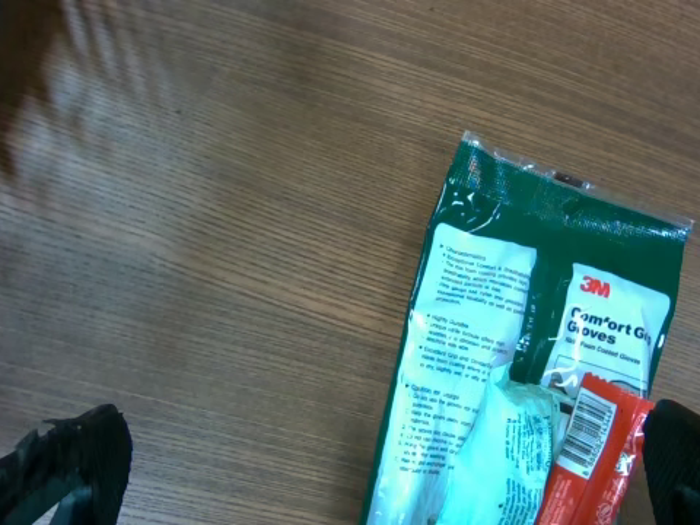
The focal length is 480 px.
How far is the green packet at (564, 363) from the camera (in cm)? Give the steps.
Real size ≈ 12.7 cm
Endpoints: (405, 325), (651, 384)
Size in pixels = √((651 - 405)² + (384 - 325)²) = 253 px
Distance from the camera = focal length × real size / size in pixels = 480 × 12.7 / 253 = 24.1 cm
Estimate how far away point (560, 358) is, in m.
0.228
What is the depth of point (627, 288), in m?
0.237
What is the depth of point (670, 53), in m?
0.274
